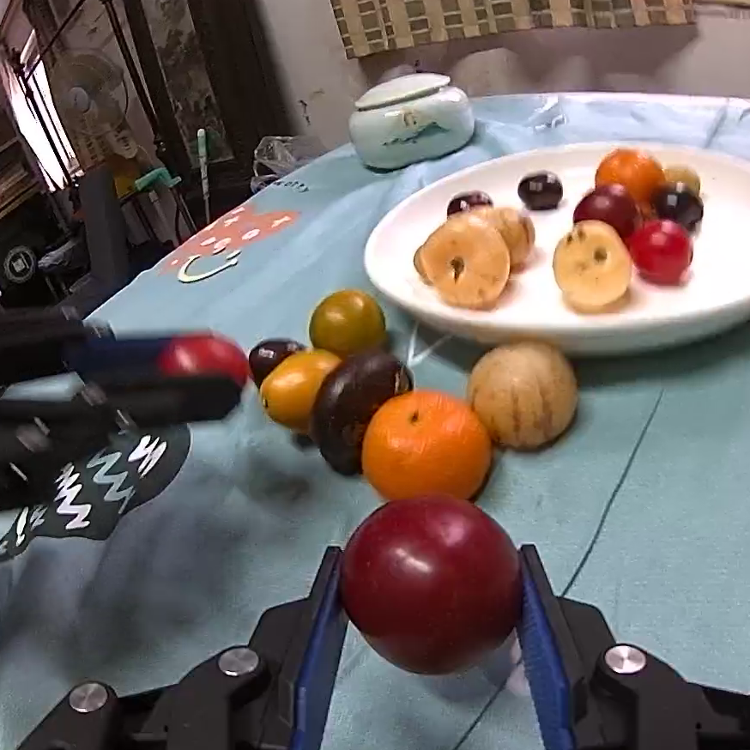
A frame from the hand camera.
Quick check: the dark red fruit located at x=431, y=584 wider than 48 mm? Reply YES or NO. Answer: NO
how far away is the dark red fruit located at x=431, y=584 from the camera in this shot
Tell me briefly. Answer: It's 94 mm away.
